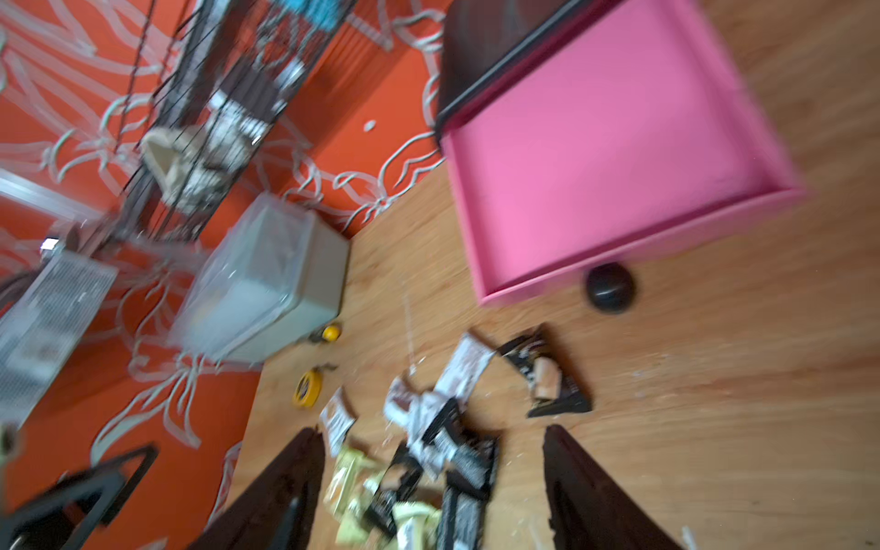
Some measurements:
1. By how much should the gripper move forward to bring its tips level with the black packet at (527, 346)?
Close to 16.9 cm.
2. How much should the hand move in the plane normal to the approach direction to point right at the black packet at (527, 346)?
It's 8.9 cm right and 10.4 cm down.
